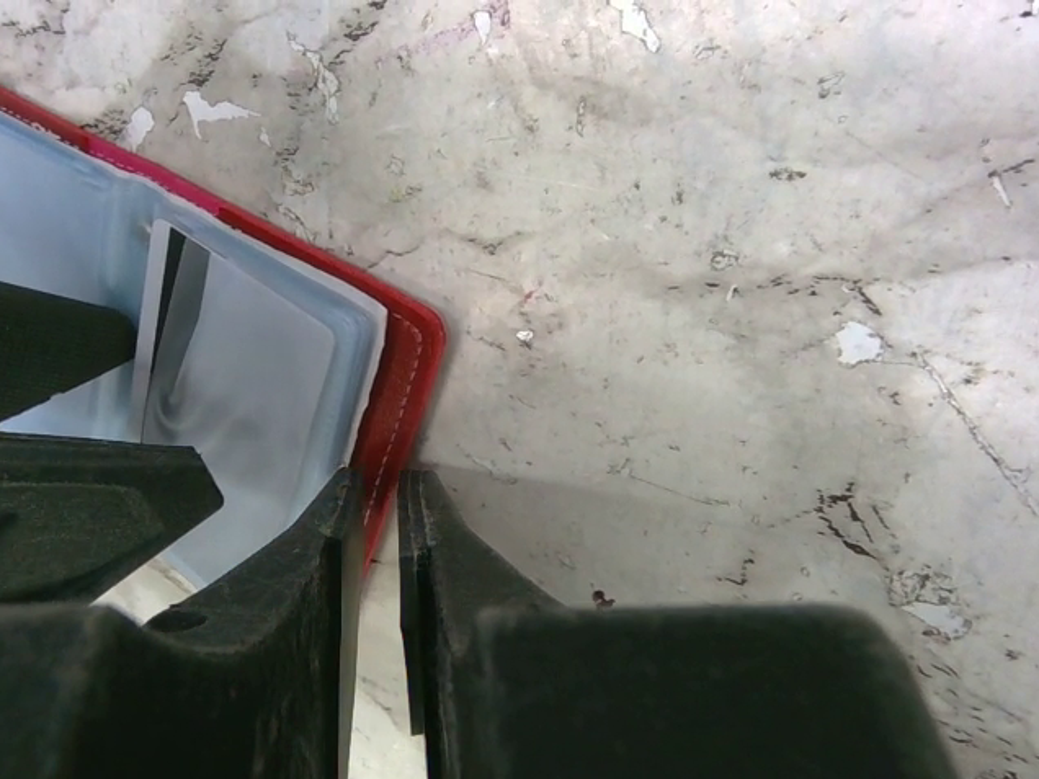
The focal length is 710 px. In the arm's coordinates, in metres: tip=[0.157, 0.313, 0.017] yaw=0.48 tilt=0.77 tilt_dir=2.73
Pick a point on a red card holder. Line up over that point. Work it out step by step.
Red card holder: at (414, 342)
Spot straight below the gripper: (399, 474)
Error right in the image ~ 0.007 m
Error up in the image ~ 0.031 m
Image right, in the arm's axes = (cos(yaw), sin(yaw)) = (cos(0.48), sin(0.48)) = (0.887, 0.462)
Image up, in the arm's axes = (-sin(yaw), cos(yaw)) = (-0.462, 0.887)
Move = error right * image right + error up * image up = 0.007 * (0.887, 0.462) + 0.031 * (-0.462, 0.887) = (-0.008, 0.031) m
Goal = tip + move = (0.157, 0.313) + (-0.008, 0.031) = (0.149, 0.344) m
Length of the move = sqrt((-0.008)**2 + 0.031**2) = 0.032 m
Lined up before the move (within 0.02 m)? 0.032 >= 0.02, so no
